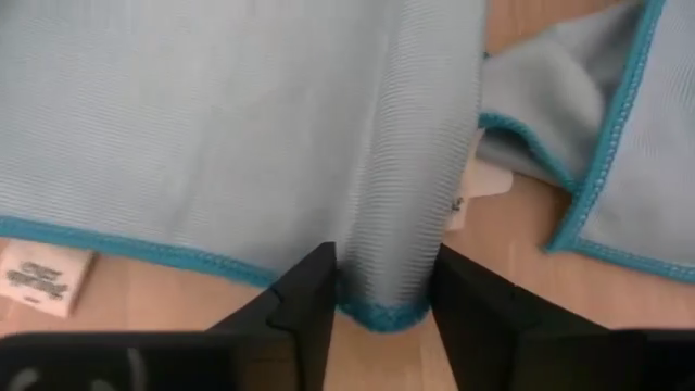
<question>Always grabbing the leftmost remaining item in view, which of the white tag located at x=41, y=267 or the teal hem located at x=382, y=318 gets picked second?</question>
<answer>The teal hem.</answer>
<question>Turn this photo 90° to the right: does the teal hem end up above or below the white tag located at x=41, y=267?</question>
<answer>Below.</answer>
